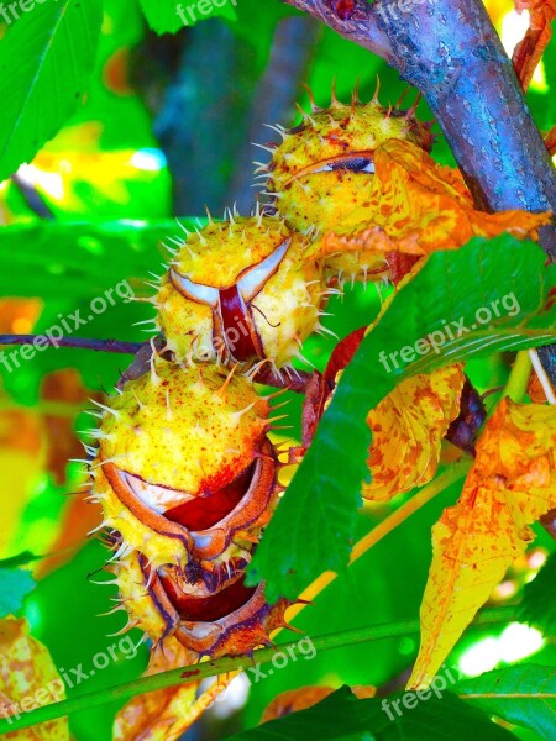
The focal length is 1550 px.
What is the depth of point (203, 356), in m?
0.40
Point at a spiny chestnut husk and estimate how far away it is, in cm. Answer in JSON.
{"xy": [187, 471], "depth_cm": 37.3}
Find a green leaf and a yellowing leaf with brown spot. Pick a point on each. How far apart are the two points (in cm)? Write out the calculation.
Green leaf: at (382, 721), depth: about 36.7 cm
Yellowing leaf with brown spot: at (419, 209), depth: about 35.4 cm
Difference across the image: about 12.0 cm
Depth difference = 36.7 - 35.4 = 1.3 cm
Distance = sqrt(difference across the image^2 + depth difference^2) = sqrt(12.0^2 + 1.3^2) = 12.1 cm
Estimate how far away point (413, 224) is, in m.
0.35
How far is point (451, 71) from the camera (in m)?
0.36
